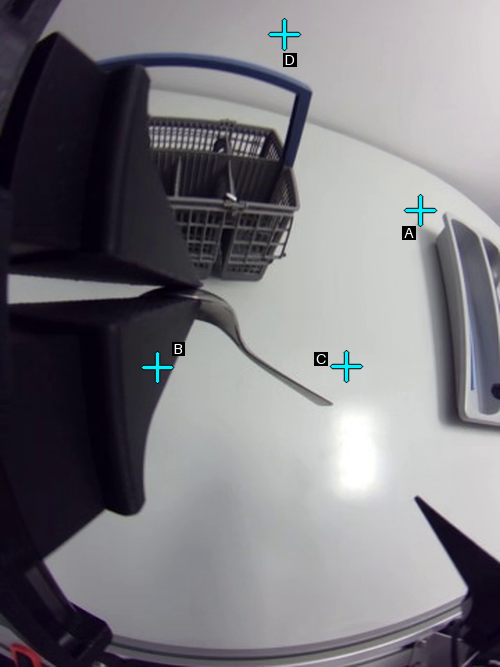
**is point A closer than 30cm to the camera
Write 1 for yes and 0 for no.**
0

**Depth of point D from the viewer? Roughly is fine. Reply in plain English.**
Roughly 41cm.

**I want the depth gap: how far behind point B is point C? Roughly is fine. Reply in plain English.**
Point C is 27cm farther back.

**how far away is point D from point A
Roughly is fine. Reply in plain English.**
Roughly 46cm.

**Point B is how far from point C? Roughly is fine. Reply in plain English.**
That's roughly 30cm.

